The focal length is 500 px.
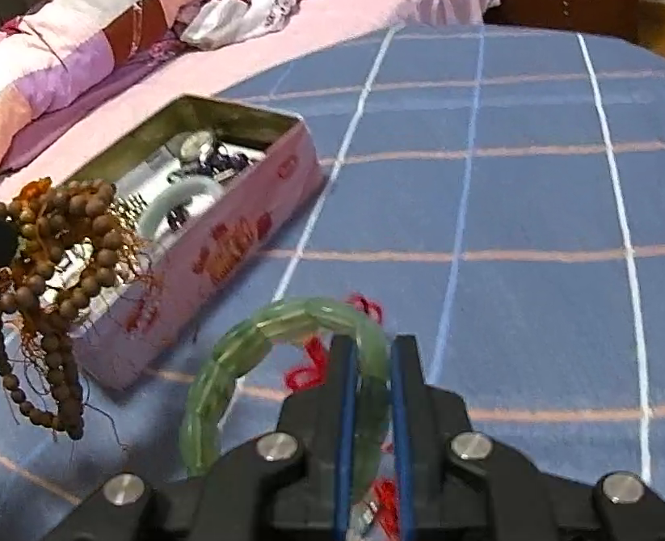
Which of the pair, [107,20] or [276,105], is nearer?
[276,105]

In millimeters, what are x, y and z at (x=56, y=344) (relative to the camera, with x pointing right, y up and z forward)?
(-106, -30, 168)

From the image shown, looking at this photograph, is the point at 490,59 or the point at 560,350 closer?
the point at 560,350

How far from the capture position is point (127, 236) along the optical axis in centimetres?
17.0

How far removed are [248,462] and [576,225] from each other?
22.3 centimetres

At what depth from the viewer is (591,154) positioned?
0.881 ft

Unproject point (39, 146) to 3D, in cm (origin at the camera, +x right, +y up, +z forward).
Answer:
(-62.9, 24.7, 90.3)

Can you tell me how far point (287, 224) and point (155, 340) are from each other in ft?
0.354

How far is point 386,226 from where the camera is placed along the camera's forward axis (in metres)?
0.281

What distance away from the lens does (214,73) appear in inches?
35.92

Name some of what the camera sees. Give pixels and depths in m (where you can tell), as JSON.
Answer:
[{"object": "tin", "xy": [252, 231], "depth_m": 0.289}, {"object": "blue checked tablecloth", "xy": [543, 199], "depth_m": 0.259}, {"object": "green jade bangle", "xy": [260, 344]}]

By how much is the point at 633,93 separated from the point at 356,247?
0.232 meters

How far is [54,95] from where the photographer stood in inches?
34.80

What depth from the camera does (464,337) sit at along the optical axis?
0.714ft

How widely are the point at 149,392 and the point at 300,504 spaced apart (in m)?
0.195

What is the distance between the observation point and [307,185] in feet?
1.035

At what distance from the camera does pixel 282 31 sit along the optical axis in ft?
3.245

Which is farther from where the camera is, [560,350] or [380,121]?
[380,121]
